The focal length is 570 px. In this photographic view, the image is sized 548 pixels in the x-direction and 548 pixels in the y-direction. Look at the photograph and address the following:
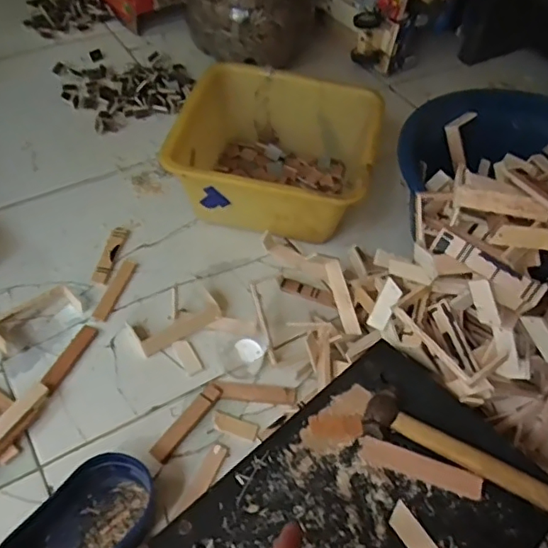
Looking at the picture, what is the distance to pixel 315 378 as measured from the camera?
0.649m

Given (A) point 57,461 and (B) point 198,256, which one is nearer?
(A) point 57,461

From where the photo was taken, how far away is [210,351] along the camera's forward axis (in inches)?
26.33

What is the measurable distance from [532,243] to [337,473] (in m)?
0.252

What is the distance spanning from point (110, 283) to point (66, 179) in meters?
0.219

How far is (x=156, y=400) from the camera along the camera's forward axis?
2.074 feet

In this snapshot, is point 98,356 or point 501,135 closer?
point 98,356

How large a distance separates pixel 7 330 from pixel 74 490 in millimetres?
227

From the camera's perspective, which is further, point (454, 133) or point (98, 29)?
point (98, 29)

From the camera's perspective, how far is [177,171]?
71.0cm

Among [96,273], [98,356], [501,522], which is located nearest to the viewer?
[501,522]

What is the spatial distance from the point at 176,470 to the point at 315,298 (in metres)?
0.271

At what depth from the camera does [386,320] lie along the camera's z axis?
565 millimetres

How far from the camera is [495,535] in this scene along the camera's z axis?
438 millimetres

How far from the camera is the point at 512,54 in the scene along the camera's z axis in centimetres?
106.9

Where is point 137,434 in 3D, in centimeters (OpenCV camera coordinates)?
(-14.6, 17.1, 60.5)

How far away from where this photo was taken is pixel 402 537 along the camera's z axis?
428mm

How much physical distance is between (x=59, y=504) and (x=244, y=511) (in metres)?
0.221

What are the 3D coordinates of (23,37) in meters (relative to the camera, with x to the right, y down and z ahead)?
(-0.457, -0.431, 1.037)

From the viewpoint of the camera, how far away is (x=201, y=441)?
23.68 inches

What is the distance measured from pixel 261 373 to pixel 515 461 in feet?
0.936

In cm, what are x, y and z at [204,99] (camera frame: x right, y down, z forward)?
(-9.9, -24.9, 81.1)

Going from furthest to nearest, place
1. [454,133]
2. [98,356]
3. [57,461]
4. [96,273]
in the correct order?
1. [454,133]
2. [96,273]
3. [98,356]
4. [57,461]
